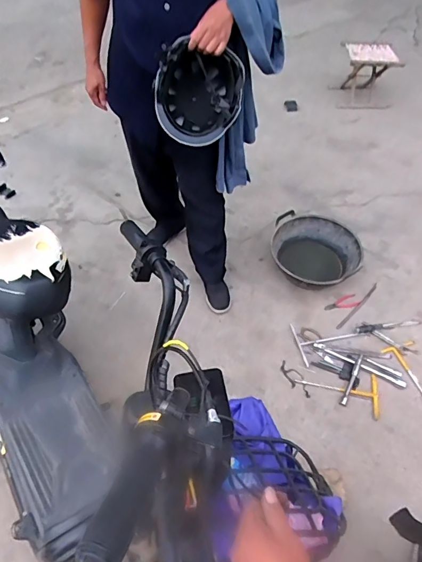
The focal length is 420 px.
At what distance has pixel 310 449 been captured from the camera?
1342mm

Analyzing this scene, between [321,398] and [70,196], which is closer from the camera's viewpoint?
[321,398]

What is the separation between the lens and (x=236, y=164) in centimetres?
140.6

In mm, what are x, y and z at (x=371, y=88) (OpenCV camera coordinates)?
(925, -1113, 2419)

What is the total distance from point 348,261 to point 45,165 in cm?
155.4

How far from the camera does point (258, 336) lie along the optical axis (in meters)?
1.590

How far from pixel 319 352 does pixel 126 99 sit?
41.99 inches

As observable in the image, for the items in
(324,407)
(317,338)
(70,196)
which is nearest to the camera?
(324,407)

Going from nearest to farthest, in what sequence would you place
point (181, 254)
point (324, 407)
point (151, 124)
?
point (151, 124) → point (324, 407) → point (181, 254)

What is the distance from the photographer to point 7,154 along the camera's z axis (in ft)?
6.774

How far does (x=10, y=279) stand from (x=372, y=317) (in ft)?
4.255

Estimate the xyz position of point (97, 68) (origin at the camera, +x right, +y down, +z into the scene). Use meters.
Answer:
(-0.348, -0.650, 1.286)

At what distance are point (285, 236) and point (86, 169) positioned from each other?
1052mm

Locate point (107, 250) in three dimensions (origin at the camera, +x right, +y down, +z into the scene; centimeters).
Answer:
(-46.4, -13.7, 187.8)

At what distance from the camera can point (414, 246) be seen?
185.6 cm

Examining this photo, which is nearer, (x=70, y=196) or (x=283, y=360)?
(x=283, y=360)

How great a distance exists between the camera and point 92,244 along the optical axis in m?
1.905

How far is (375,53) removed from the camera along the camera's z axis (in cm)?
231.9

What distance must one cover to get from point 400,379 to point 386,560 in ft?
1.848

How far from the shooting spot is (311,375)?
58.50 inches

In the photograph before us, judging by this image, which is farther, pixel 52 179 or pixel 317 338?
pixel 52 179

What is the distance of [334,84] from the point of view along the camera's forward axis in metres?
2.374

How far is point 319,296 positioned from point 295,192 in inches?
24.42
